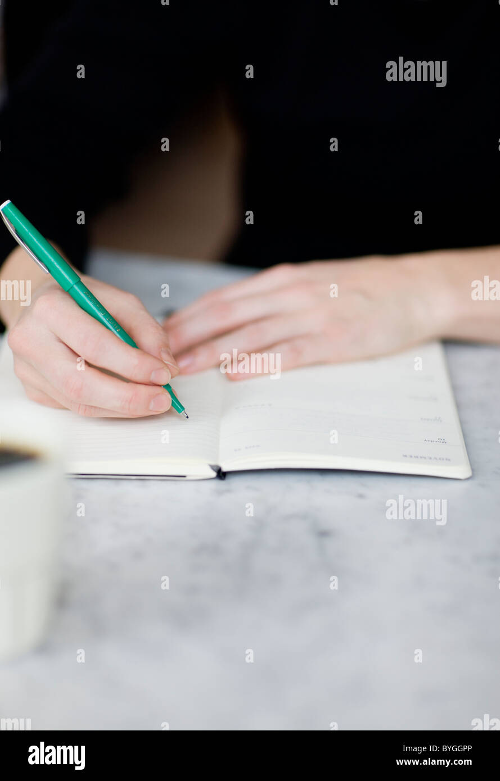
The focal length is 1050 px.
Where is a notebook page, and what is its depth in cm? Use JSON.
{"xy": [349, 418], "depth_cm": 60.6}
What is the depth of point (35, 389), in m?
0.62
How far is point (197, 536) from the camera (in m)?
0.54
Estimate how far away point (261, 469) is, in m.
0.58
